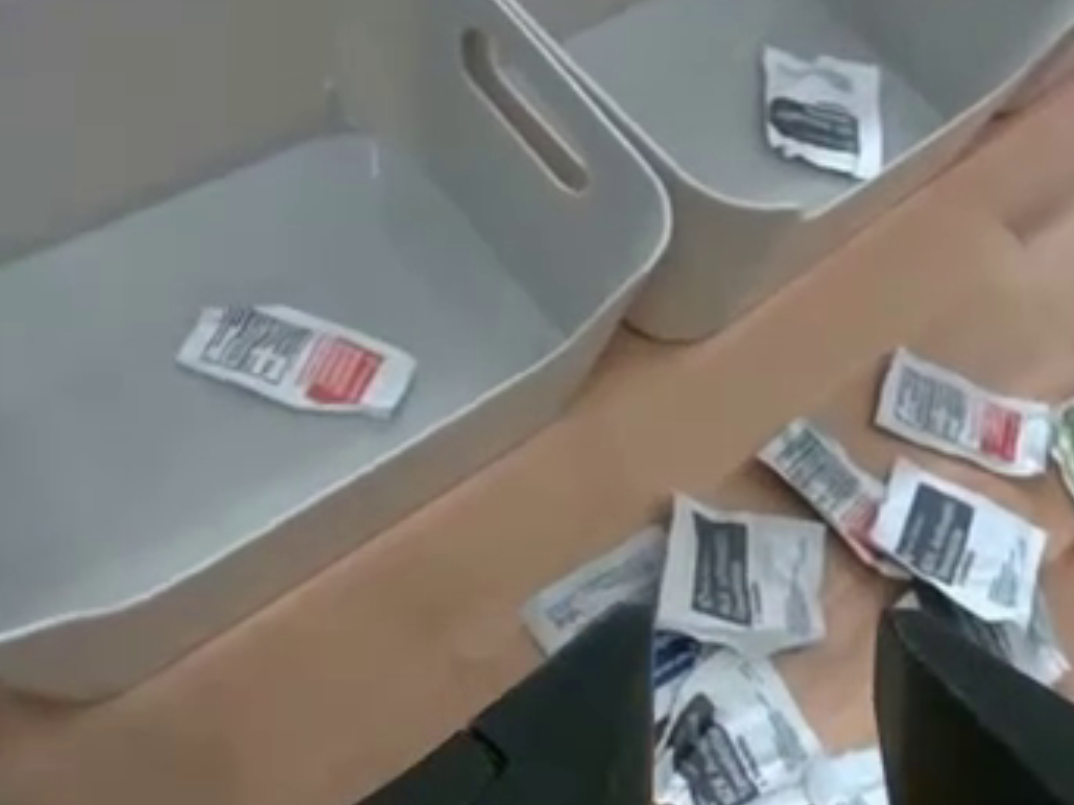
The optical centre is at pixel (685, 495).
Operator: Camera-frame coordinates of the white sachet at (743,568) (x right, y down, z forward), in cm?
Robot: (1.8, 2.2, 30.5)
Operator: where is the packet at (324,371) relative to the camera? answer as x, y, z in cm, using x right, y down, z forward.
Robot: (-10.5, -3.6, 29.6)
